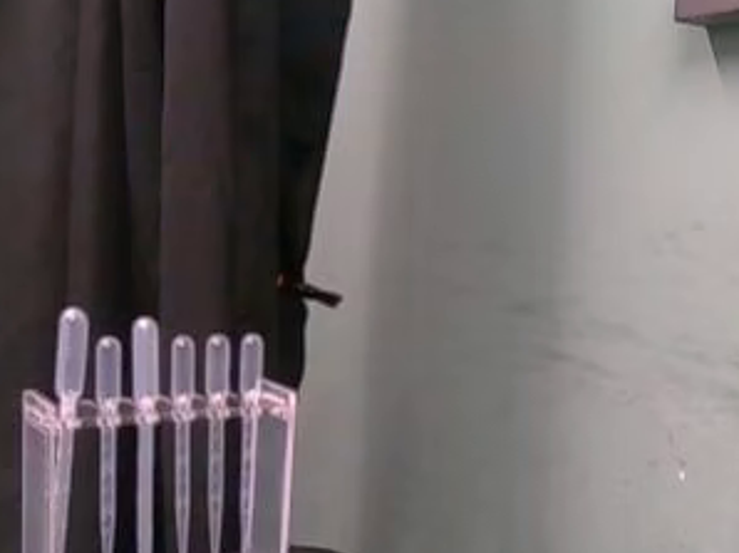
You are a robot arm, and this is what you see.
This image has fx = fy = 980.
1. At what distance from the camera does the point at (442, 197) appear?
1295 mm
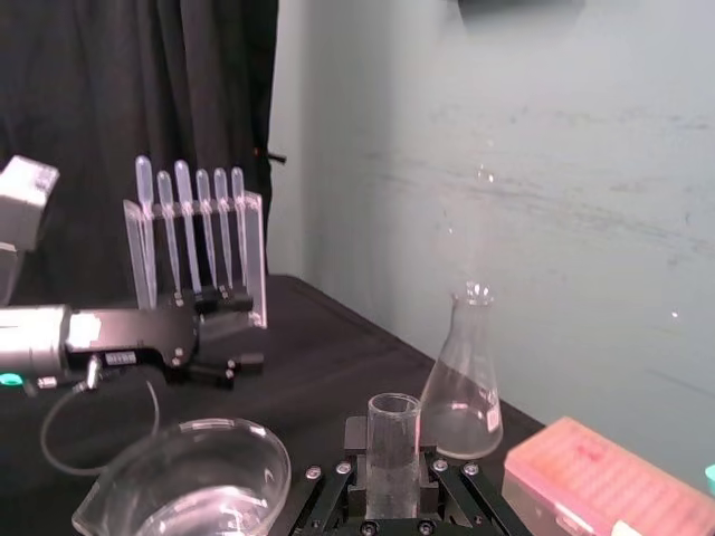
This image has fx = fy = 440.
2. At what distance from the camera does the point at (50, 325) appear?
335 mm
